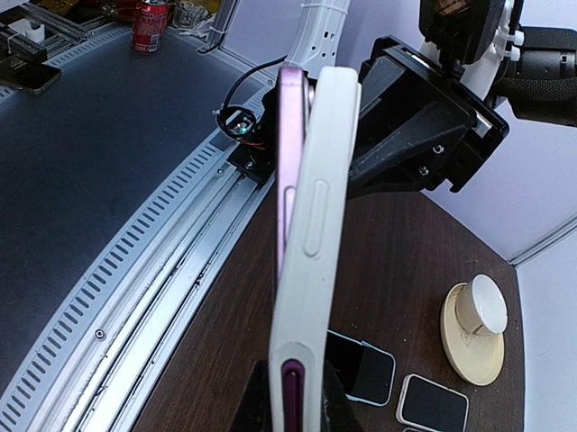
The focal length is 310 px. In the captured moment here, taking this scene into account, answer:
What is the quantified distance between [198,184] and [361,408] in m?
0.37

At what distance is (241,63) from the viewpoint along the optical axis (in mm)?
625

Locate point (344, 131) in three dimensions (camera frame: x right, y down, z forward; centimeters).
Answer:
(1.3, -2.1, 7.4)

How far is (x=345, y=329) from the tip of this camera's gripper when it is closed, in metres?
0.32

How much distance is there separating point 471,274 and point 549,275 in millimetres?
300

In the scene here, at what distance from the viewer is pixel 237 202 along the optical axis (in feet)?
1.39

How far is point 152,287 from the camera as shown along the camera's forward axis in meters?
0.31

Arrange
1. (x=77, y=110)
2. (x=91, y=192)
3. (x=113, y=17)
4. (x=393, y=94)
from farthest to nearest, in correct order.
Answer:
1. (x=113, y=17)
2. (x=77, y=110)
3. (x=91, y=192)
4. (x=393, y=94)

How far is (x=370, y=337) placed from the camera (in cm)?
39.3

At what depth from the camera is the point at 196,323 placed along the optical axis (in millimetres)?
309

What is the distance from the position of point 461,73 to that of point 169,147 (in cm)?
38.9

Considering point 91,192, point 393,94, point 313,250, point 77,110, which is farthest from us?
point 77,110

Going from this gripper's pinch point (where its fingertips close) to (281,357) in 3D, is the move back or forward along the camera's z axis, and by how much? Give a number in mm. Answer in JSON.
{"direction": "back", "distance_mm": 35}

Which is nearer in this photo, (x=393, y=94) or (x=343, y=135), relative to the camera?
(x=343, y=135)

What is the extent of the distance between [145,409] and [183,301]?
12.7 cm

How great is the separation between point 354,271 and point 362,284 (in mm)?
24

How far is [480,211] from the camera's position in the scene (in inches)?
27.41

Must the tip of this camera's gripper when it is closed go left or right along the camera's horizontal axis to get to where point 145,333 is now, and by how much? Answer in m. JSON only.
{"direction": "left", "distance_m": 0.155}

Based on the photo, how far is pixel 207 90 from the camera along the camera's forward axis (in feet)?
1.73

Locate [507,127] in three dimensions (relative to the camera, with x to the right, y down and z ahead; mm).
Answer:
(120, -48, 138)

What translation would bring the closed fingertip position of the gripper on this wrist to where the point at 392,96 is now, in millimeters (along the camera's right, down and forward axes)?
(54, -120, 64)

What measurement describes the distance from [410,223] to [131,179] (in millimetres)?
498

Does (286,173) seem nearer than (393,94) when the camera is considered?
Yes

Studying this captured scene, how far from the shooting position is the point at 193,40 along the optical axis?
0.60m

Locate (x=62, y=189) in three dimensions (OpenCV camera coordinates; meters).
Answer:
(-0.289, -0.031, 0.308)

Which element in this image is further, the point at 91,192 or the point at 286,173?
the point at 91,192

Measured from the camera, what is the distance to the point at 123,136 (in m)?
0.39
